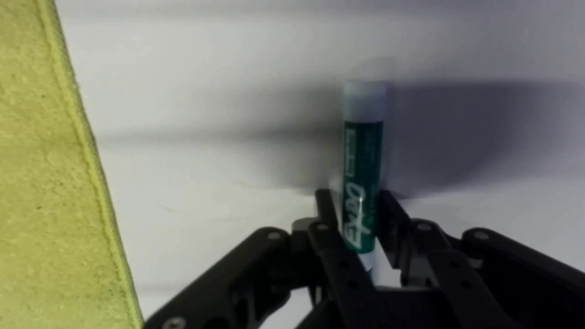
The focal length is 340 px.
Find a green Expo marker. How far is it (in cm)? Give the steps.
Location: (363, 155)
Edge pixels: (342, 177), (379, 179)
Apparent size = sqrt((379 - 342)**2 + (179 - 177)**2) = 37 px
True size ~ 1.8 cm
Depth = focal length * true size / apparent size = 340 * 1.8 / 37 = 16.5 cm
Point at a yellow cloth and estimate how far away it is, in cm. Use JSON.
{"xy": [50, 183], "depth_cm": 17.5}
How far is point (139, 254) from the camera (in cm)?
19.1
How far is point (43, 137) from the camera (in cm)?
16.6
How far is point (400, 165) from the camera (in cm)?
17.1
